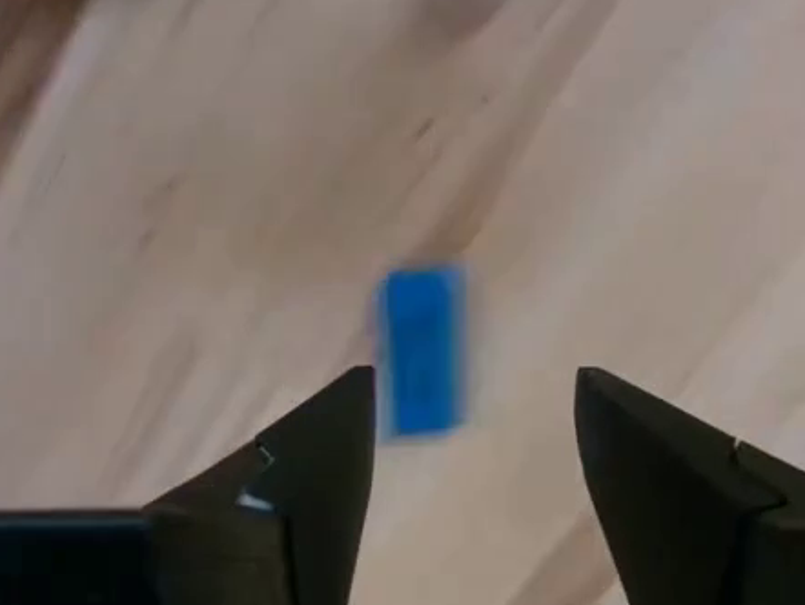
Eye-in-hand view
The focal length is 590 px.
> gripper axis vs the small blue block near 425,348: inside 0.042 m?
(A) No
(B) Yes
B
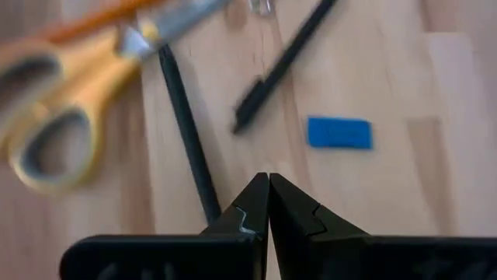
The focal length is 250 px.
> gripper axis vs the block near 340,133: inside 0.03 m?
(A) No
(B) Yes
A
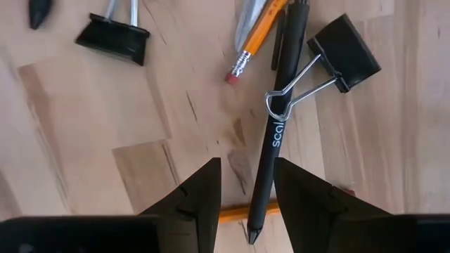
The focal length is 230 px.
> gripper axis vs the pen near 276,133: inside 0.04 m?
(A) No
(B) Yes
B
